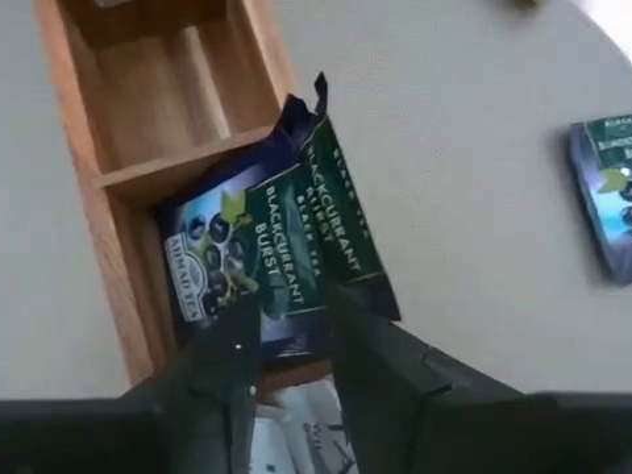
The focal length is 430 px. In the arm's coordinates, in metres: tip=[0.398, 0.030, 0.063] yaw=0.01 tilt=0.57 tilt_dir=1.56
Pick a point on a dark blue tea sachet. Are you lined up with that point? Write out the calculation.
Dark blue tea sachet: at (275, 244)
Going straight down, the gripper lands at: (294, 314)
Gap right in the picture ≈ -0.006 m
Gap up in the picture ≈ 0.021 m
Picture right, in the arm's axes = (cos(yaw), sin(yaw)) = (cos(0.01), sin(0.01)) = (1.000, 0.010)
Picture up, in the arm's axes = (-sin(yaw), cos(yaw)) = (-0.010, 1.000)
Move = gap right · picture right + gap up · picture up = -0.006 · (1.000, 0.010) + 0.021 · (-0.010, 1.000) = (-0.006, 0.021) m
Goal = tip + move = (0.398, 0.030) + (-0.006, 0.021) = (0.392, 0.051) m
Distance to move = √((-0.006)² + 0.021²) = 0.022 m
Lined up (within 0.02 m)? 0.022 ≥ 0.02, so no
